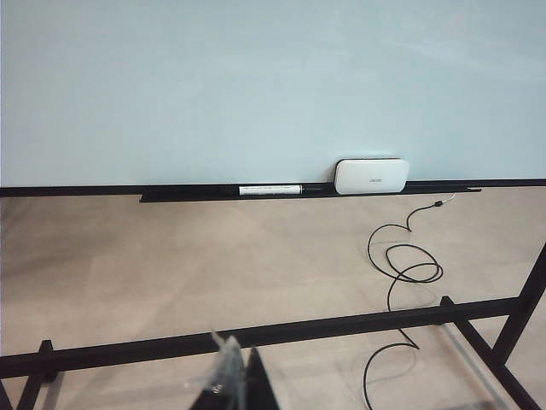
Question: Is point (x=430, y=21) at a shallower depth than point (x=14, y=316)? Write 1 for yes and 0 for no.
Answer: 1

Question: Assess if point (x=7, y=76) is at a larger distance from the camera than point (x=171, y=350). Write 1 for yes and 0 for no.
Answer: 0

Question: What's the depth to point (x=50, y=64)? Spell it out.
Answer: fifty-one centimetres

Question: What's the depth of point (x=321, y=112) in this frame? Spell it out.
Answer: sixty-two centimetres

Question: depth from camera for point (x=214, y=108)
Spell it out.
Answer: fifty-eight centimetres

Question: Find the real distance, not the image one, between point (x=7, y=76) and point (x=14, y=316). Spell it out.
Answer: one hundred seven centimetres

